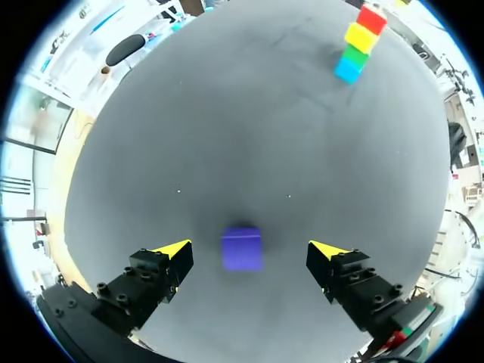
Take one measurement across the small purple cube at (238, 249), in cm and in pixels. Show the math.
Real span ≈ 3.1 cm
Opposite edges: (221, 249), (262, 249)
Span in pixels = 262 − 221 = 41 px
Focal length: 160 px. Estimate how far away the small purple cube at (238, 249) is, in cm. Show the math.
Distance from the camera = focal length × real span / span in pixels = 160 × 3.1 / 41 = 12.1 cm
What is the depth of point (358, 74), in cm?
13.0
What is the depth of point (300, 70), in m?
0.16
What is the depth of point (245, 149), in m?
0.15
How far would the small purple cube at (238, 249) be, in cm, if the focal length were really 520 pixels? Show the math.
Distance from the camera = focal length × real span / span in pixels = 520 × 3.1 / 41 = 39.3 cm
